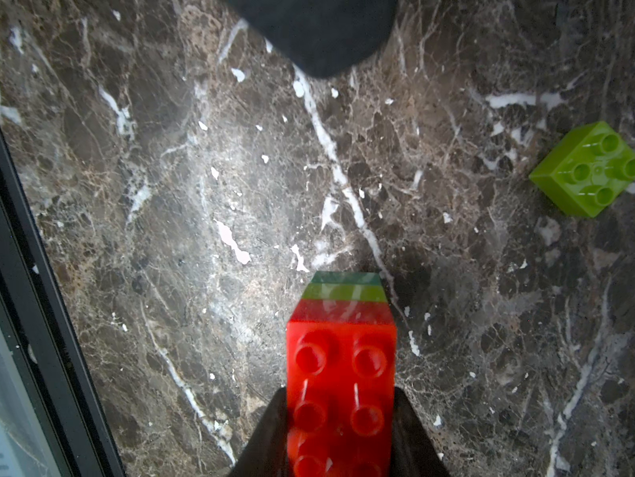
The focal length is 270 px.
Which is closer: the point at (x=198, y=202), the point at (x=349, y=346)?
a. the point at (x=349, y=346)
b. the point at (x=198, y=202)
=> a. the point at (x=349, y=346)
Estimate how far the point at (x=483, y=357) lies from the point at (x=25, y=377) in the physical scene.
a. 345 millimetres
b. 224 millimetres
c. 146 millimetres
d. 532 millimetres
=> a. 345 millimetres
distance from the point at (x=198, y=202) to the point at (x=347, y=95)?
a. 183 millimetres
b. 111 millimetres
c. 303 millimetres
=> b. 111 millimetres
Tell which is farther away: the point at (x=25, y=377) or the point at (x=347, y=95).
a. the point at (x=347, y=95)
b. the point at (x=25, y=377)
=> b. the point at (x=25, y=377)
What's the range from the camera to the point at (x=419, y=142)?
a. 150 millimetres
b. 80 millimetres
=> a. 150 millimetres
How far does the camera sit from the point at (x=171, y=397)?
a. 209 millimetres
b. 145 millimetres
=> a. 209 millimetres
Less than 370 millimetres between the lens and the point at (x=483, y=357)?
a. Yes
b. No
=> a. Yes
